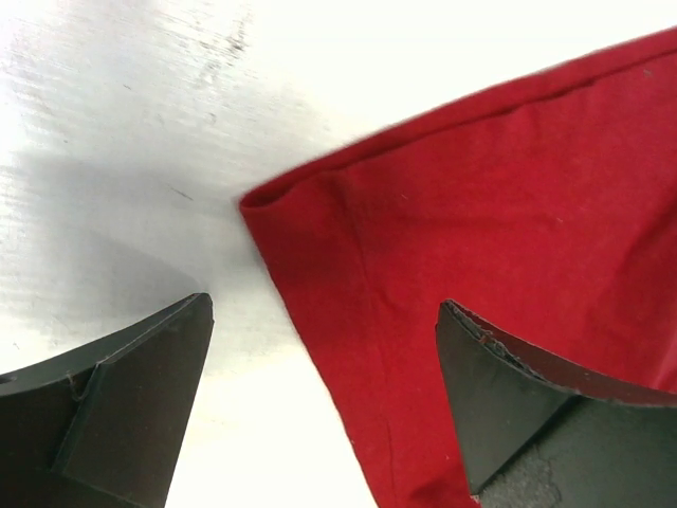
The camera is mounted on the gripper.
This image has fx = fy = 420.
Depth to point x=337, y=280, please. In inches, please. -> 6.6
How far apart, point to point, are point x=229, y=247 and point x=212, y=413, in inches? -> 3.3
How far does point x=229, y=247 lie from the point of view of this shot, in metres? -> 0.142
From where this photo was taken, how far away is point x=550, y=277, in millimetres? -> 233
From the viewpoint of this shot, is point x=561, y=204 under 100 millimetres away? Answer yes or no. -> No.
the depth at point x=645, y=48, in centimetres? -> 17.0
